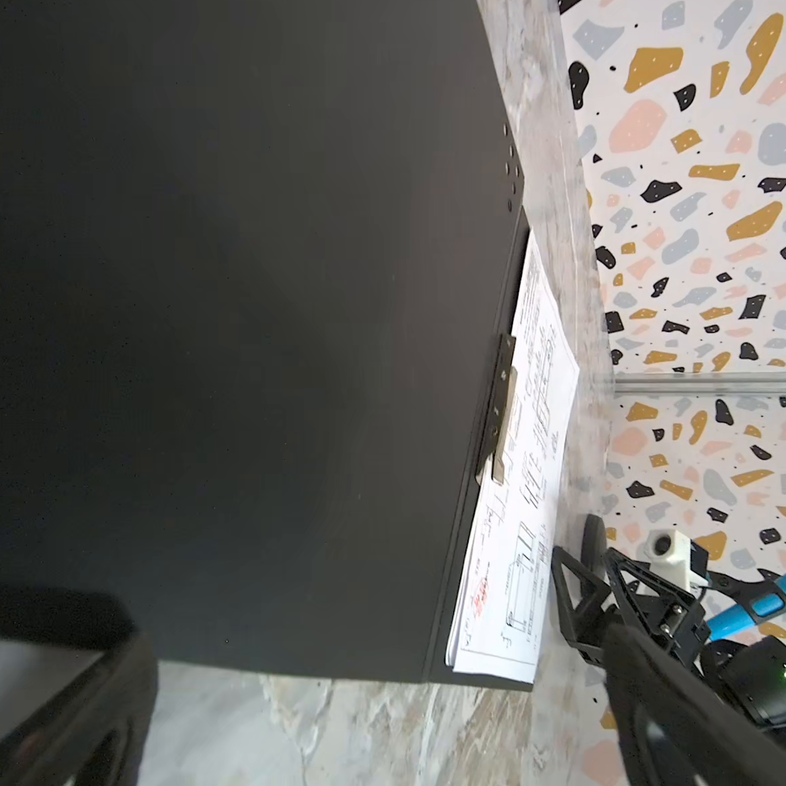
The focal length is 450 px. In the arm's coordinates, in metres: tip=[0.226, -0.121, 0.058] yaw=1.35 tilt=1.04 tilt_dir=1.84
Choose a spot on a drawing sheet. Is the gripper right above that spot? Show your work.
Drawing sheet: pixel (495, 636)
Where the gripper would land: (227, 604)
Offset right in the picture ≈ 0.220 m
Offset up in the picture ≈ -0.108 m
Picture right, in the arm's axes = (cos(yaw), sin(yaw)) = (cos(1.35), sin(1.35)) = (0.219, 0.976)
Picture up, in the arm's axes = (-sin(yaw), cos(yaw)) = (-0.976, 0.219)
Move = offset right * picture right + offset up * picture up = 0.220 * (0.219, 0.976) + (-0.108) * (-0.976, 0.219) = (0.154, 0.191) m
New position = tip + move = (0.226, -0.121) + (0.154, 0.191) = (0.380, 0.070) m
Length of the move = sqrt(0.154^2 + 0.191^2) = 0.245 m
Lined up (within 0.02 m)? 0.245 >= 0.02, so no
